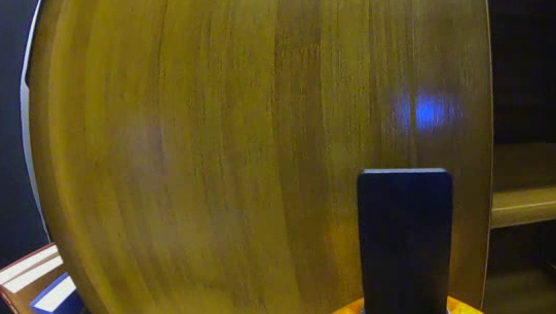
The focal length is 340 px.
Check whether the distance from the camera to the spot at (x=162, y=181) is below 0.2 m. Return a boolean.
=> true
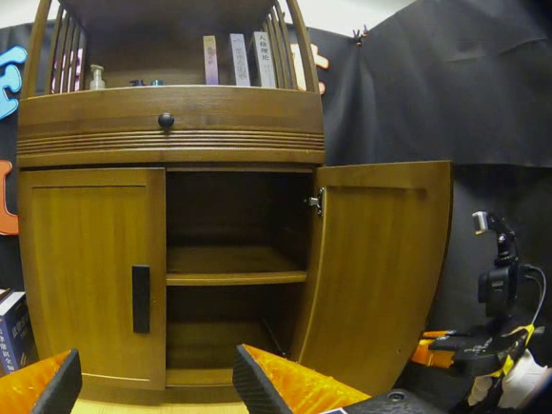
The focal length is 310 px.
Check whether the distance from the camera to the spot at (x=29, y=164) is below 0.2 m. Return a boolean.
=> false
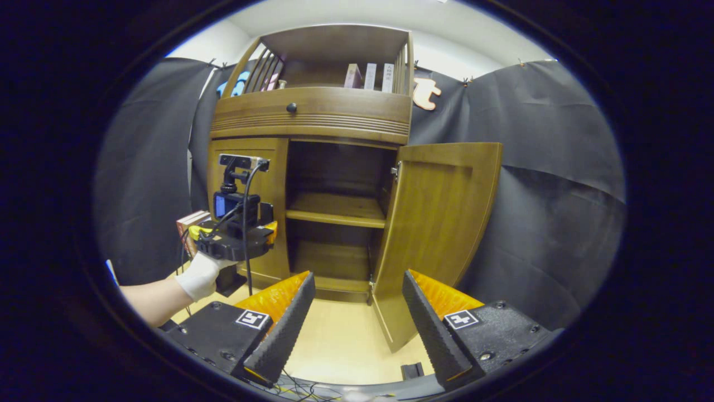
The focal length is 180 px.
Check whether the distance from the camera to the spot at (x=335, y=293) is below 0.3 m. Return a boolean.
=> false
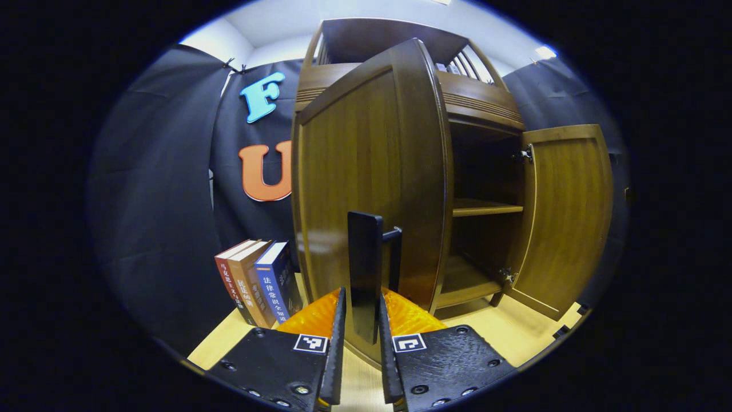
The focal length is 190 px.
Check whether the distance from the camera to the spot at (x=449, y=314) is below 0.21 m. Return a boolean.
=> false
